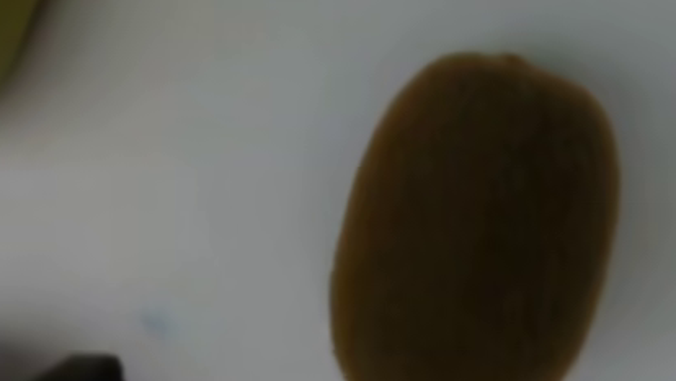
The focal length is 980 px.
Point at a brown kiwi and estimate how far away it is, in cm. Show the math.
Location: (477, 234)
Opposite edges: (347, 214), (602, 278)
Apparent span = sqrt((602 - 347)**2 + (278 - 214)**2) = 263 px
True span ~ 5.5 cm
Distance from the camera = focal length * true span / apparent span = 980 * 5.5 / 263 = 20.5 cm
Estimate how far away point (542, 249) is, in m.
0.193
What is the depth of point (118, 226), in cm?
23.7
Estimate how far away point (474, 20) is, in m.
0.235
